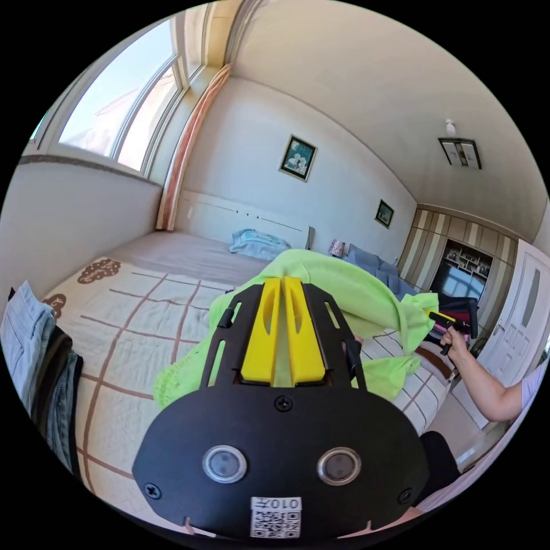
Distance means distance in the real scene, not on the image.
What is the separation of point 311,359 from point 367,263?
3369mm

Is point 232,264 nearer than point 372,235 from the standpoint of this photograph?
Yes

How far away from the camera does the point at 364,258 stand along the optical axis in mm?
2876

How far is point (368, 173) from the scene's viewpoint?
245.3 cm

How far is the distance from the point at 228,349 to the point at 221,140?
2.61 meters

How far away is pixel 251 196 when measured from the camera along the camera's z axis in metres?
2.11

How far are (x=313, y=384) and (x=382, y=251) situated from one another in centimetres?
421.0

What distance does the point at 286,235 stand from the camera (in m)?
2.43

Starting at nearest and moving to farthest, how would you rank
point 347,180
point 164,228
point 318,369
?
point 318,369
point 164,228
point 347,180

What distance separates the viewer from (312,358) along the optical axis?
0.07 meters

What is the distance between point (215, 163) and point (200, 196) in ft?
1.65

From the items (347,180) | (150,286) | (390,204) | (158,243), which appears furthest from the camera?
(390,204)

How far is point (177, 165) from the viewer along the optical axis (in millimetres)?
1309

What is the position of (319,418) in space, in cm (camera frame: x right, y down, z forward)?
(1.4, 4.7, 4.1)

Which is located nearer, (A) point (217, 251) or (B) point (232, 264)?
(B) point (232, 264)

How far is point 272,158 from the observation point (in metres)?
1.96

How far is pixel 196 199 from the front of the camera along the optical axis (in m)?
1.84

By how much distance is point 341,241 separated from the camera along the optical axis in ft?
8.70

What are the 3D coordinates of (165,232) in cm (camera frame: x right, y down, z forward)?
(-132.6, -56.3, 158.3)

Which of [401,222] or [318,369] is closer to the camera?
[318,369]

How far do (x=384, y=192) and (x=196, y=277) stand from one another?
387.2 cm

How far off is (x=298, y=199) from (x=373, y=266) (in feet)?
6.78

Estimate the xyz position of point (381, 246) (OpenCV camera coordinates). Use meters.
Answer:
(2.481, -0.800, 3.285)
